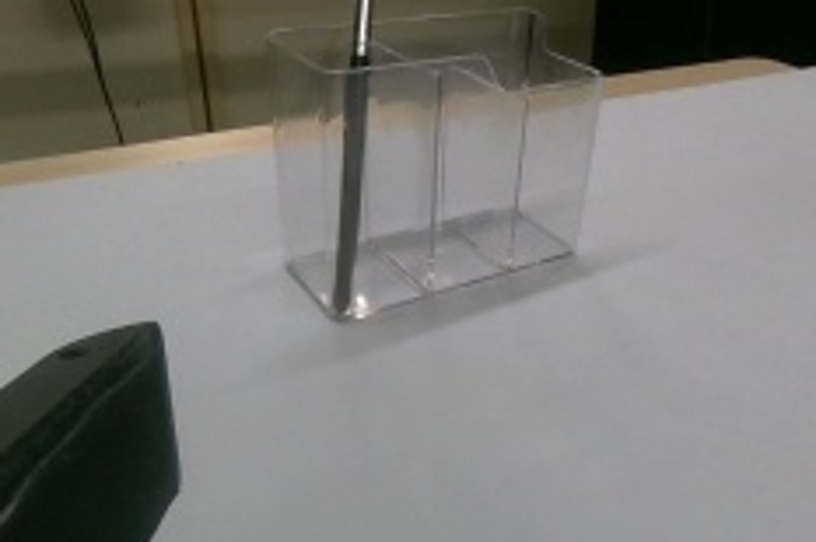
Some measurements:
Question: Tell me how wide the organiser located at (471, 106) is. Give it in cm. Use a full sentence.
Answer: The span of the organiser located at (471, 106) from edge to edge is 13.3 cm.

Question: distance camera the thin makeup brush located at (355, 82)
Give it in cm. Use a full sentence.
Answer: The thin makeup brush located at (355, 82) sits 25.1 cm from the camera.

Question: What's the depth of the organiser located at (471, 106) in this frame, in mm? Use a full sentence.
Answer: The organiser located at (471, 106) appears at a camera distance of 282 mm.

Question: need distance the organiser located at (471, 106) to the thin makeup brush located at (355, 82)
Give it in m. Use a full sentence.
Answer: The distance from the organiser located at (471, 106) to the thin makeup brush located at (355, 82) is 0.050 m.

